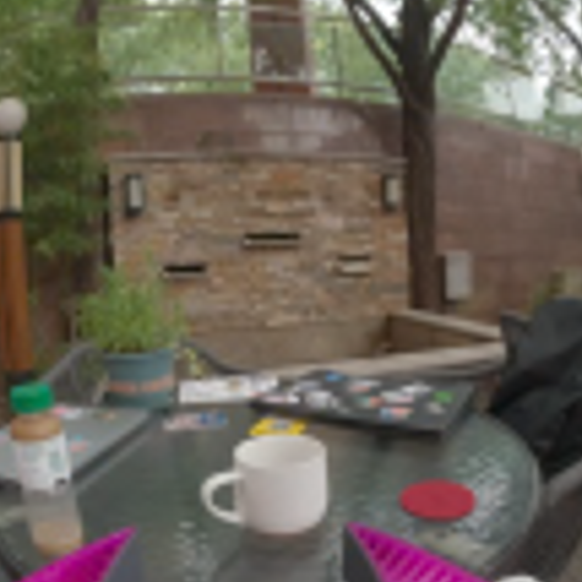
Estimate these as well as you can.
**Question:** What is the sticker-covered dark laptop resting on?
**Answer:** The glass patio table

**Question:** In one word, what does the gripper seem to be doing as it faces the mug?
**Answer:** Reaching

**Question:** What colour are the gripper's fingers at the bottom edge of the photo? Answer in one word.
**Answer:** Magenta

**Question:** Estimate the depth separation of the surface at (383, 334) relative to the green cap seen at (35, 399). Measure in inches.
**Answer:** 156.7

